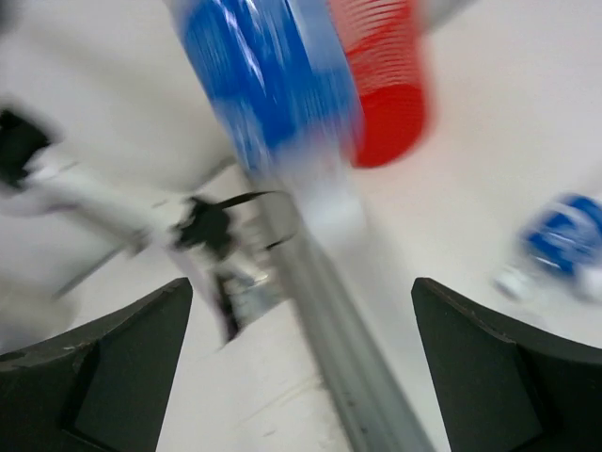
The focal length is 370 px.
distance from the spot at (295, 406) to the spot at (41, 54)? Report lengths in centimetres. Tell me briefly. Close to 70.3 centimetres.
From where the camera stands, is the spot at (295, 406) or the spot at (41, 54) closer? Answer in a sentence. The spot at (295, 406) is closer.
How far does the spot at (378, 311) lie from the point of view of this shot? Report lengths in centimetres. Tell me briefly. Estimated at 47.9 centimetres.
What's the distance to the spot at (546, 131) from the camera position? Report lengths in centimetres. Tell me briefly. About 49.3 centimetres from the camera.
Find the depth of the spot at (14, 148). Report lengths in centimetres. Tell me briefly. About 44.5 centimetres.
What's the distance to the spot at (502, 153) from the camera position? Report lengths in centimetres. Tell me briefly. Estimated at 50.9 centimetres.
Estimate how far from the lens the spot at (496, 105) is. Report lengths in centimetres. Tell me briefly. Approximately 55.9 centimetres.
